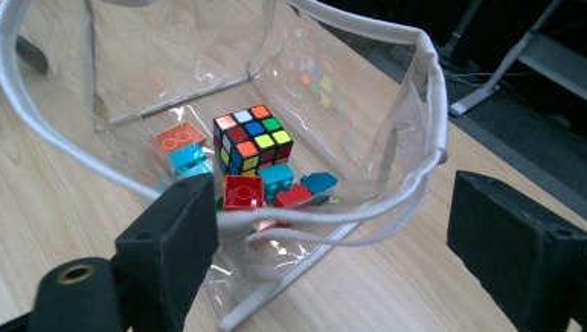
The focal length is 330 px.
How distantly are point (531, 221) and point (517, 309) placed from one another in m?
0.019

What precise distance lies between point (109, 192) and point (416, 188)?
27.5cm

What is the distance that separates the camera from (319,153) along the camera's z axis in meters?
0.391

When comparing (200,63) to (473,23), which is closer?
(200,63)

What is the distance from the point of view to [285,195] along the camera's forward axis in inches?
11.88

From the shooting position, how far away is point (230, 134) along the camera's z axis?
302 mm

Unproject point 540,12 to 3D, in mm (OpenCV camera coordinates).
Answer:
(1277, -793, 1667)

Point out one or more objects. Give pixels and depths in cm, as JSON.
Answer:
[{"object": "colour-tiled puzzle cube", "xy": [253, 137], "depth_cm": 30.5}]

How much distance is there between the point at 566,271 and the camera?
0.061 meters

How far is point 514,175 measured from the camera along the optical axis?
44.2 centimetres

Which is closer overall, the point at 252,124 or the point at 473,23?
the point at 252,124

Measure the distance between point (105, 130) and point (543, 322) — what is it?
1.245ft

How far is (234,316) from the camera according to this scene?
0.814 ft

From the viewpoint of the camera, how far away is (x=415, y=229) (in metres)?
0.349

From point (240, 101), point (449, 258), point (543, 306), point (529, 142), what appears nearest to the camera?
point (543, 306)

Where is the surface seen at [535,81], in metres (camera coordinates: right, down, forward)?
(1.392, -0.486, 1.849)

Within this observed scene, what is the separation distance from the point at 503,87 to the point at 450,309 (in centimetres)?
207.2

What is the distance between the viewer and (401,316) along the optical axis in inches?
11.27
